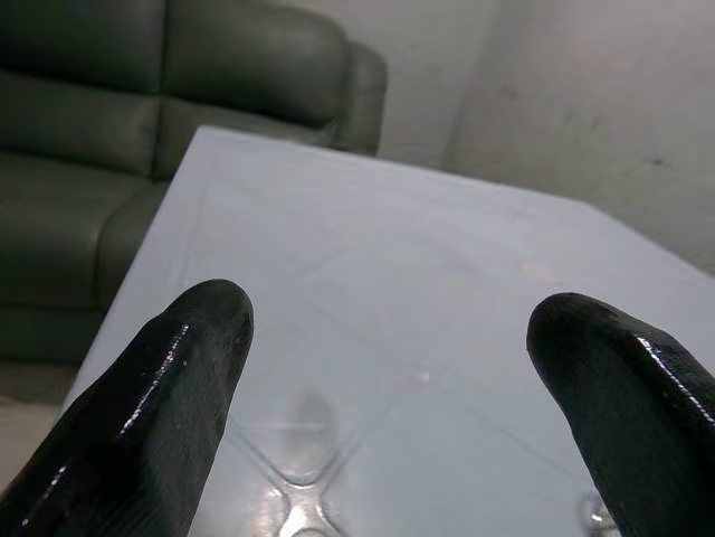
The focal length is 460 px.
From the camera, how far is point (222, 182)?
Point (222, 182) sits about 49.1 centimetres away.

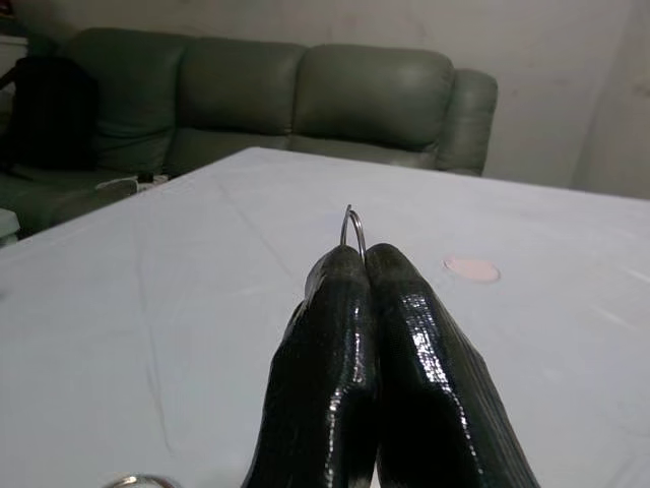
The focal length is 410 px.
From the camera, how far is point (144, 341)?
Point (144, 341) sits about 24.0 centimetres away.

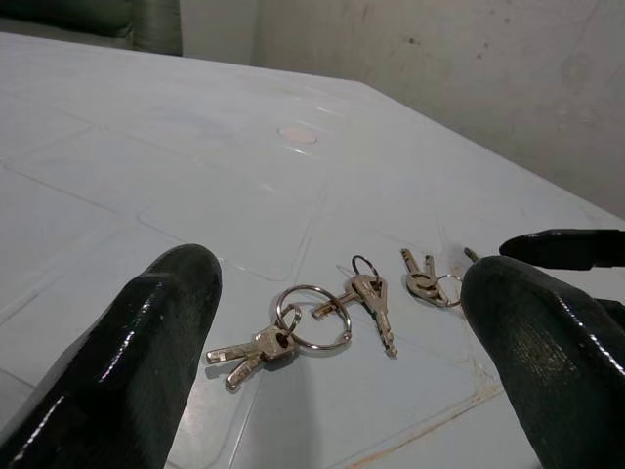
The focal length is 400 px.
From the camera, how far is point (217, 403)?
Point (217, 403) sits about 15.3 centimetres away.

